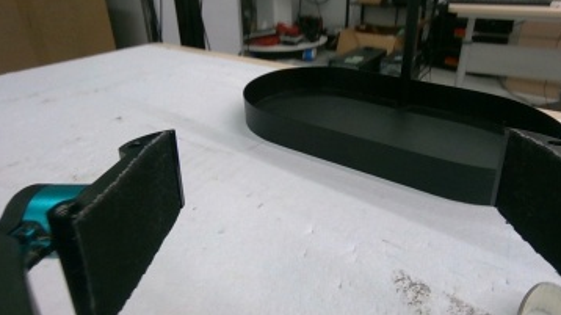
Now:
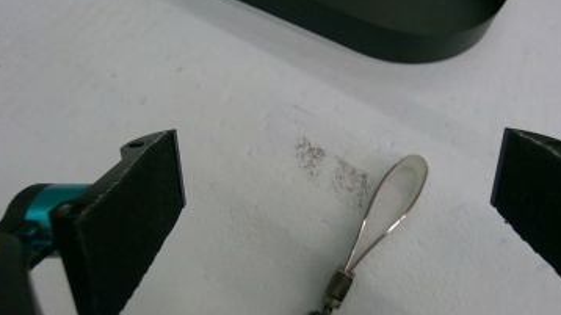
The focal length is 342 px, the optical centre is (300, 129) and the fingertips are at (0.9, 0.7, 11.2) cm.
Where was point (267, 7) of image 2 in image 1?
[341, 160]
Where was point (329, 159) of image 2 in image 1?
[437, 295]
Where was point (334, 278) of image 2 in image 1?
out of view
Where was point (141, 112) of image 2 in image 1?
[220, 240]
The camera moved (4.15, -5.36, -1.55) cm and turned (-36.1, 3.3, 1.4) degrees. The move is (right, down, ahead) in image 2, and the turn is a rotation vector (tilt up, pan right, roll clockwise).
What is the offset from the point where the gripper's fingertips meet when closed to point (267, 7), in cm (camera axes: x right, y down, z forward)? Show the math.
In image 1: (341, 160)
Lens distortion: small
With the camera's turn undone = (341, 160) rotated by (36.1, -3.3, -1.4) degrees = (323, -76)
Parallax in y = -76 - 7 = -83 px
Pixels from centre = -76 - 129 = -205 px
Depth = (focal length × move down - pixels from centre × move ahead) / parallax = (342 × (-5.36) - (-205) × (-1.55)) / (-83) = (-1833.12 - 317.75) / (-83) = -2150.87 / (-83) = 25.9 cm
Right of the camera = (x - centre x) × depth / focal length = (267 - 300) × 25.9 / 342 = -2.5 cm
Down from the camera = (y - centre y) × depth / focal length = (7 - 129) × 25.9 / 342 = -9.2 cm
From the fingertips = (right, down, depth) - fingertips = (-2.5, -9.2, 25.9) - (0.9, 0.7, 11.2) = (-3.4, -9.9, 14.7) cm
Would the fingertips close on that exact spot? no
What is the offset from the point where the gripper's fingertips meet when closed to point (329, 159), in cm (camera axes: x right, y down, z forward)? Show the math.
In image 1: (437, 295)
Lens distortion: small
With the camera's turn undone = (437, 295) rotated by (36.1, -3.3, -1.4) degrees = (405, 64)
Parallax in y = 64 - 159 = -95 px
Pixels from centre = 64 - 129 = -65 px
Depth = (focal length × move down - pixels from centre × move ahead) / parallax = (342 × (-5.36) - (-65) × (-1.55)) / (-95) = (-1833.12 - 100.75) / (-95) = -1933.87 / (-95) = 20.4 cm
Right of the camera = (x - centre x) × depth / focal length = (329 - 300) × 20.4 / 342 = 1.7 cm
Down from the camera = (y - centre y) × depth / focal length = (159 - 129) × 20.4 / 342 = 1.8 cm
From the fingertips = (right, down, depth) - fingertips = (1.7, 1.8, 20.4) - (0.9, 0.7, 11.2) = (0.8, 1.1, 9.2) cm
Would the fingertips close on that exact spot? no
